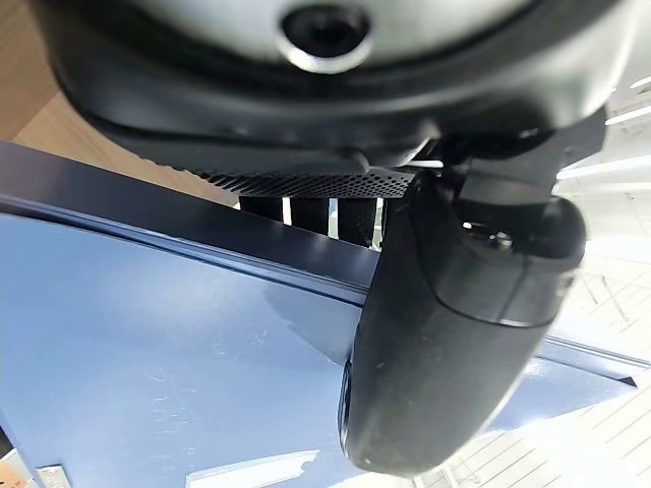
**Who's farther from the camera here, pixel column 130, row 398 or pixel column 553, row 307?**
pixel column 130, row 398

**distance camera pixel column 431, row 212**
about 0.07m

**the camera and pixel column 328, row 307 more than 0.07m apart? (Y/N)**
Y

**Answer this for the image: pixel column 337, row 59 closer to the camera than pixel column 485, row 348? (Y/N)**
Y

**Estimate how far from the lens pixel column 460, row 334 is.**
about 0.07m

